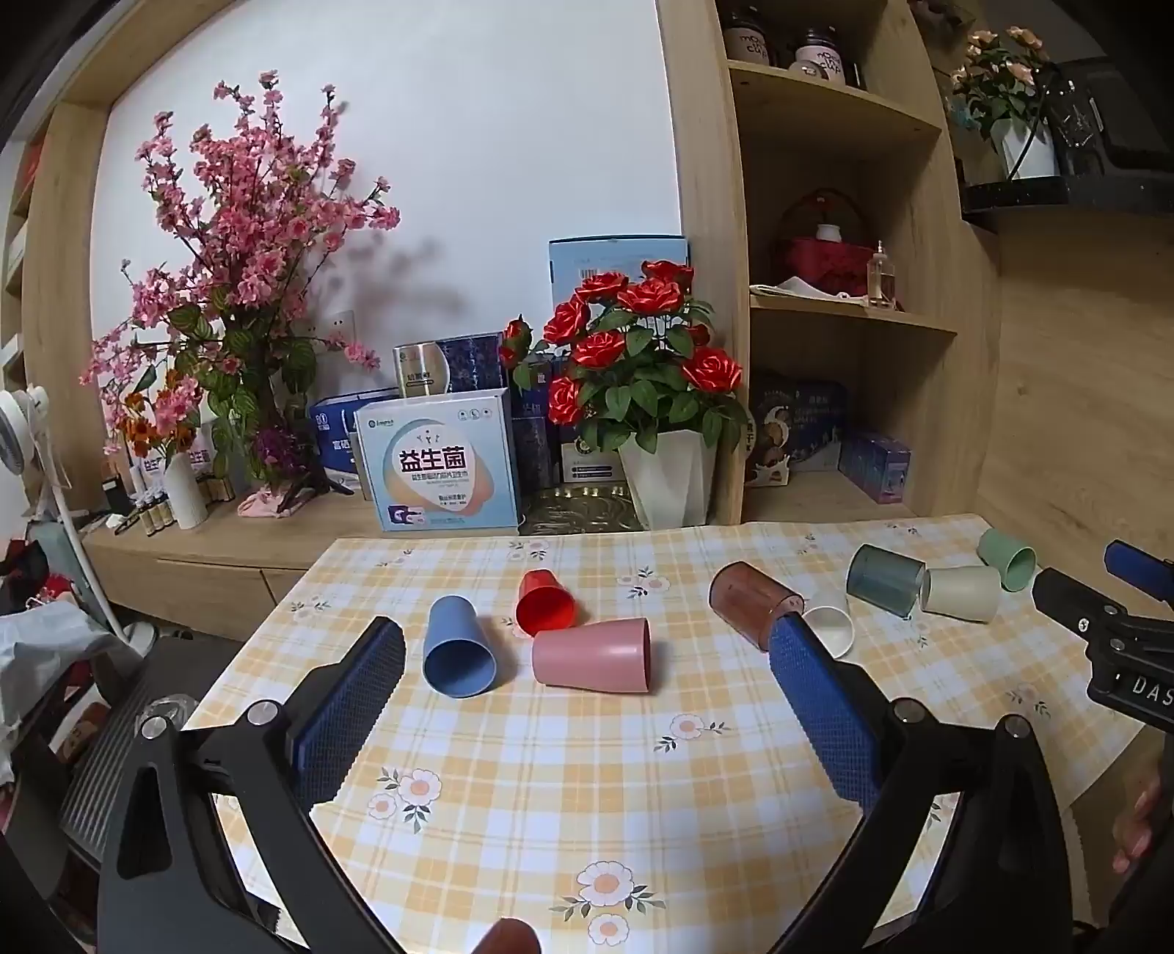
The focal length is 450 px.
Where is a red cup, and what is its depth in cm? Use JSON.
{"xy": [544, 604], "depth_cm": 49.5}
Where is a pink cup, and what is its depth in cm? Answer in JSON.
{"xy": [601, 657], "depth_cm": 37.9}
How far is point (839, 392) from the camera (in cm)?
87.1
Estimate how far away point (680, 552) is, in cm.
63.7
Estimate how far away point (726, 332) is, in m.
0.618
